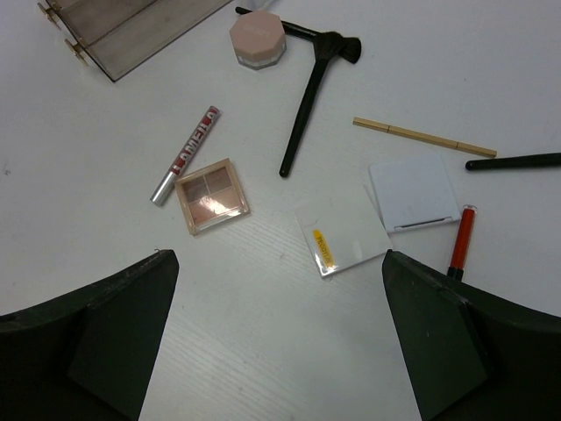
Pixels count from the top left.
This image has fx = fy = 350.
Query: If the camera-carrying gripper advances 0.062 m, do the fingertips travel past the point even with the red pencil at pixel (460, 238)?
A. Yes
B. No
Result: B
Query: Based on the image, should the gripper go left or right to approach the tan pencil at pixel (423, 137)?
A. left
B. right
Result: B
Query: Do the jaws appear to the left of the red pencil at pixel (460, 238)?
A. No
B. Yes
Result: B
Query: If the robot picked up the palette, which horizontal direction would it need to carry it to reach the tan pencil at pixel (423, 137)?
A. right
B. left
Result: A
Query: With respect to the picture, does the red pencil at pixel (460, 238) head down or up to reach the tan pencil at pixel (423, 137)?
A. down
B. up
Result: B
